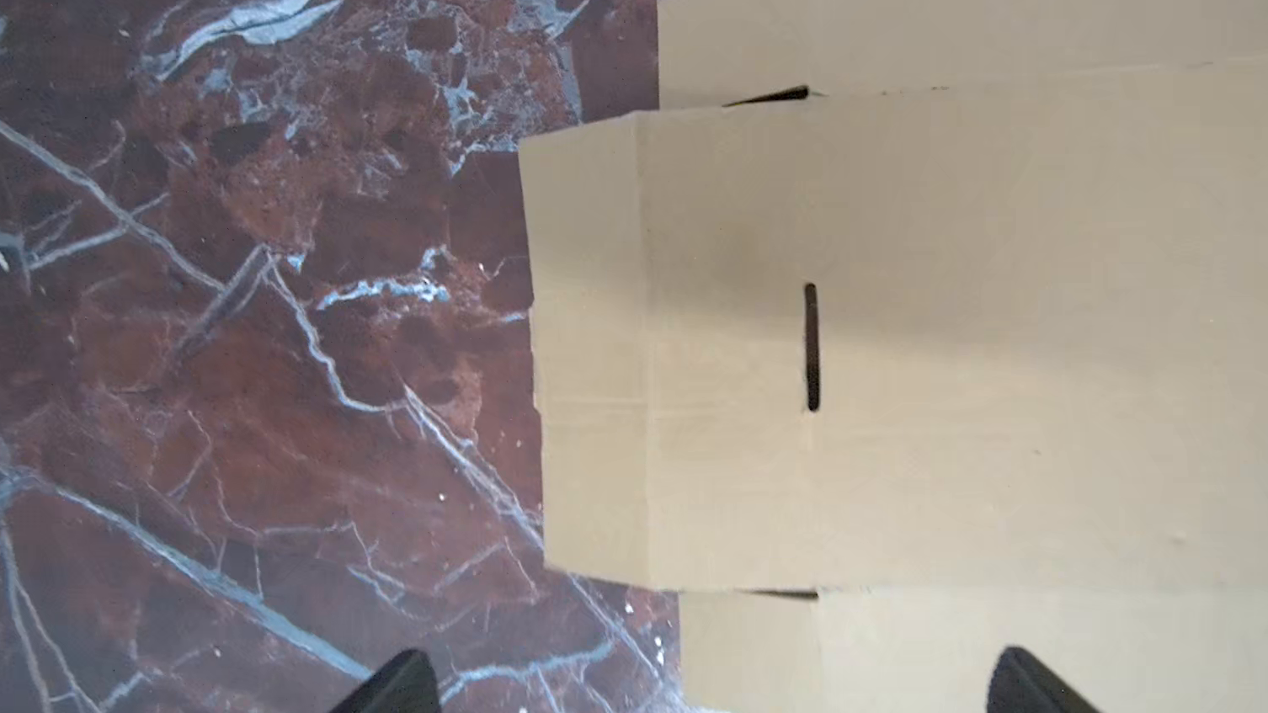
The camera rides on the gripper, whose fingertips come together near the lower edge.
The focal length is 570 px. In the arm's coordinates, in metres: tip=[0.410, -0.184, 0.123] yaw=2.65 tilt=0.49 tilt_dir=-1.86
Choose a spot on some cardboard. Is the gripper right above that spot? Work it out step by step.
Cardboard: at (953, 13)
Spot straight below the gripper: (739, 514)
Gap right in the picture: about 0.074 m
Gap up in the picture: about 0.163 m
Picture right, in the arm's axes = (cos(yaw), sin(yaw)) = (cos(2.65), sin(2.65)) = (-0.882, 0.472)
Picture up, in the arm's axes = (-sin(yaw), cos(yaw)) = (-0.472, -0.882)
Move = gap right * picture right + gap up * picture up = 0.074 * (-0.882, 0.472) + 0.163 * (-0.472, -0.882) = (-0.142, -0.109) m
Goal = tip + move = (0.410, -0.184) + (-0.142, -0.109) = (0.268, -0.293) m
Length of the move = sqrt((-0.142)^2 + (-0.109)^2) = 0.179 m
Lined up (within 0.02 m)? 0.179 >= 0.02, so no
